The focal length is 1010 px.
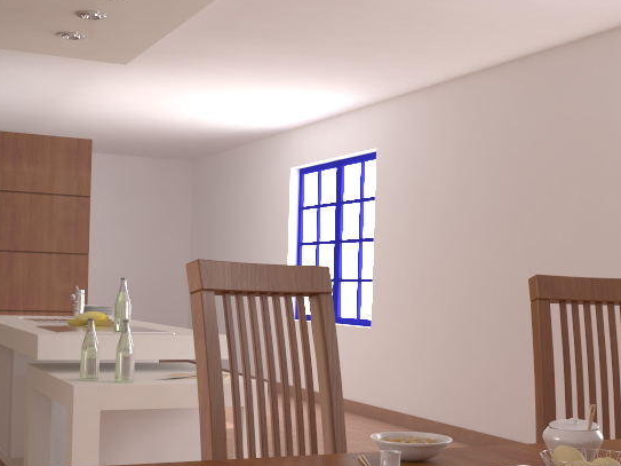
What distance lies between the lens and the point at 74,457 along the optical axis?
3.59 metres

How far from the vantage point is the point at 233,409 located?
1816 mm

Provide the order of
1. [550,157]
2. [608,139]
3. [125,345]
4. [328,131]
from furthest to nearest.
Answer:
[328,131] → [550,157] → [608,139] → [125,345]

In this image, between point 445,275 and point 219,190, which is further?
point 219,190

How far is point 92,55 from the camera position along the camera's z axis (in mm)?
6184

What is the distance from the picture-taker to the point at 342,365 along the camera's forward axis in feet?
27.8

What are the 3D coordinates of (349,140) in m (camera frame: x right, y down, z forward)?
(0.33, -0.77, 8.57)

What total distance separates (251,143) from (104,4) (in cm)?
564

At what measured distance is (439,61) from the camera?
6583mm

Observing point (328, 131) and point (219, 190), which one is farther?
point (219, 190)

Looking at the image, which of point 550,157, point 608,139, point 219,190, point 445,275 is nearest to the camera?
point 608,139

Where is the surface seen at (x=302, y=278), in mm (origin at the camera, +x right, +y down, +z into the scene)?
(-15, 90, 1983)

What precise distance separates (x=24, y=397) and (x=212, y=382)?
3.46 meters

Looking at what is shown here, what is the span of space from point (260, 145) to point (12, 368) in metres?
5.76

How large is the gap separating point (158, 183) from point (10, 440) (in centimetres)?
749

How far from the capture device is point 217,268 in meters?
1.84

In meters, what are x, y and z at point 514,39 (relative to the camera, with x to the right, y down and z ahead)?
(1.19, -1.12, 5.95)

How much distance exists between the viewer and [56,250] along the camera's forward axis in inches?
277

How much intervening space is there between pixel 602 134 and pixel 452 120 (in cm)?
160

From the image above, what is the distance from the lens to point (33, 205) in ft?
23.0

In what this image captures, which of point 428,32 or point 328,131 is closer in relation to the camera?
point 428,32

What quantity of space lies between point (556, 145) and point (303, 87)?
226cm

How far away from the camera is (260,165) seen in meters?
10.4
